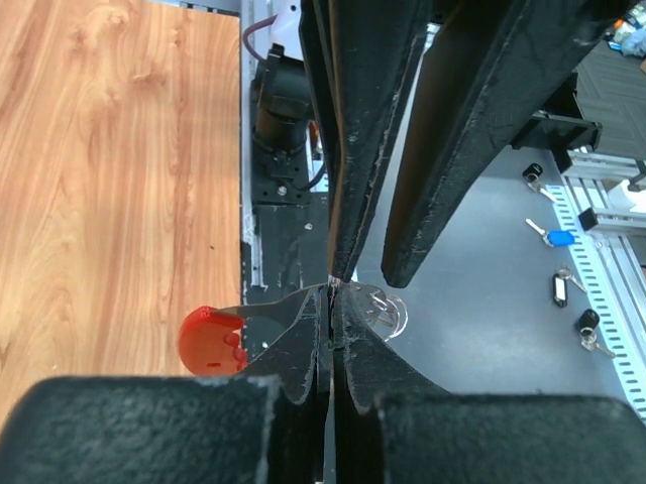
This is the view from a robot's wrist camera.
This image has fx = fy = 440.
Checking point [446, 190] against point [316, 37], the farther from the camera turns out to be point [316, 37].
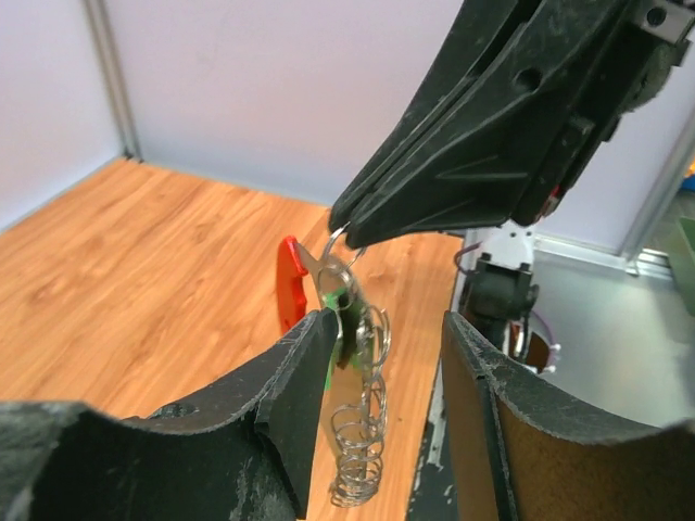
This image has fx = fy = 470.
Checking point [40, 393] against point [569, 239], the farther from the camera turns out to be point [569, 239].
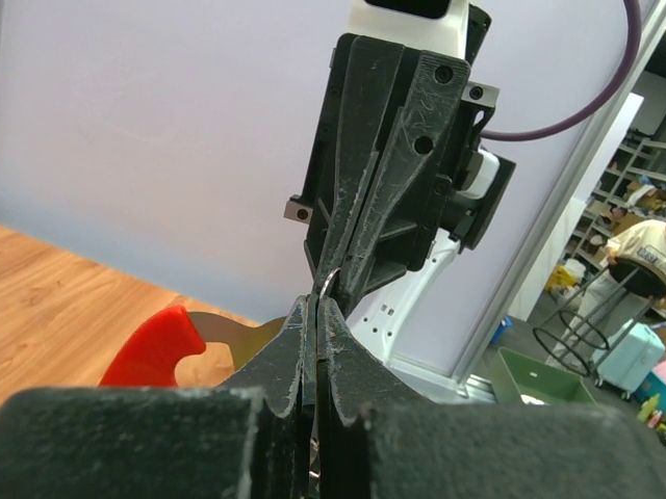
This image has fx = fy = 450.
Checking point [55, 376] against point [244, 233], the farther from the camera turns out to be point [244, 233].
